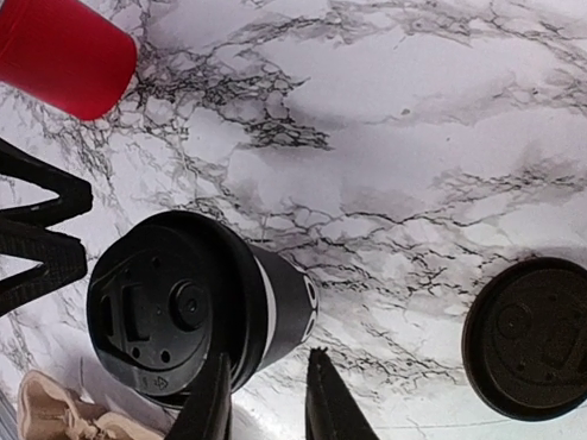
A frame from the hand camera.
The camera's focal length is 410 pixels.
Of the two objects the black cup at (182, 293) and the black lid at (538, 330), the closer one to the fingertips is the black cup.
Carrying the black cup at (182, 293) to the red cup at (48, 44) means a horizontal move to the left in the frame.
toward the black lid, the camera-relative depth direction for the red cup at (48, 44): closer
For the red cup at (48, 44) versus the black cup at (182, 293) in the camera frame, the vertical direction is up.
